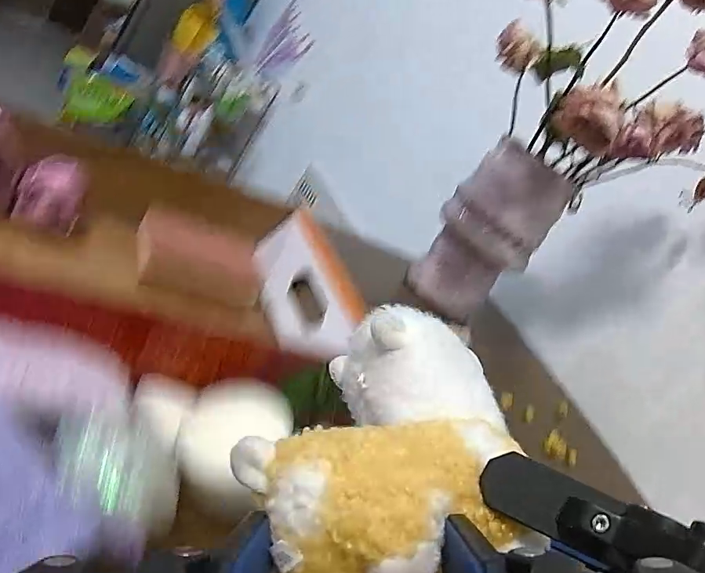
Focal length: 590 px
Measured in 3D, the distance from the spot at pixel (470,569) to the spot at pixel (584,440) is 2 ft.
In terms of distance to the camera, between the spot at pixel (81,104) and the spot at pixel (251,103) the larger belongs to the spot at pixel (81,104).
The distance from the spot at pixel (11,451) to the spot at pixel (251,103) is 6 ft.
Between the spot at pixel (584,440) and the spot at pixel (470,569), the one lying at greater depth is the spot at pixel (584,440).
